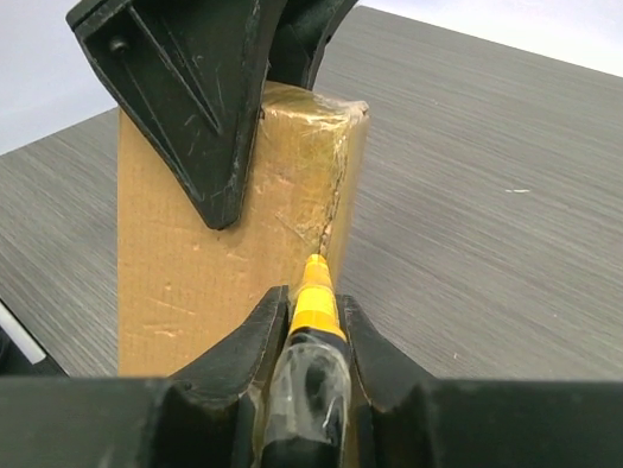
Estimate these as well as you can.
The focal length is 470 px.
the surface at (425, 51) z distance from camera (m): 0.664
distance camera to the surface at (16, 109) (m): 0.538
farther item, the surface at (572, 106) vs the surface at (443, 276): surface at (572, 106)
the surface at (122, 2) z distance from camera (m): 0.147
the surface at (240, 20) depth estimate (m): 0.149
the surface at (425, 51) to the surface at (572, 106) straight line (m): 0.215
viewer distance to the surface at (135, 355) (m): 0.212
the surface at (443, 276)–the surface at (240, 20) distance (m): 0.259
